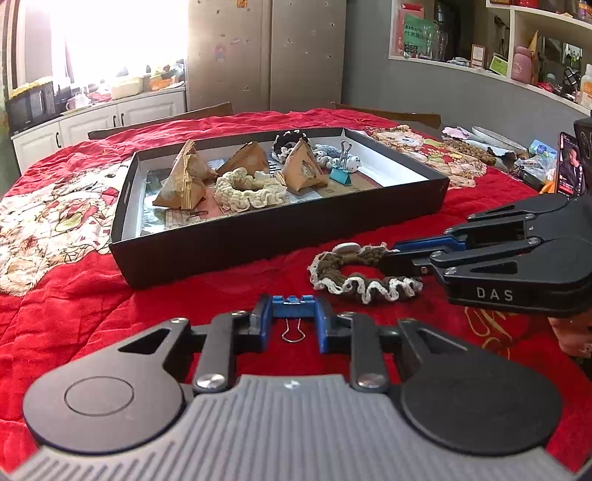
The camera is separated from the stiff little binder clip at pixel (293, 306) by 13.1 cm.
The distance from the camera to the point at (457, 196) comes out to 31.3 cm.
Of the point at (160, 352) and the point at (91, 411), the camera is farther from the point at (160, 352).
The stiff little binder clip at pixel (293, 306) and the point at (101, 90) are 217.3 cm apart.
The point at (101, 90) has a depth from the camera of 141.7 cm.
Comparing the point at (332, 350) and the point at (215, 98), the more distant object is the point at (215, 98).
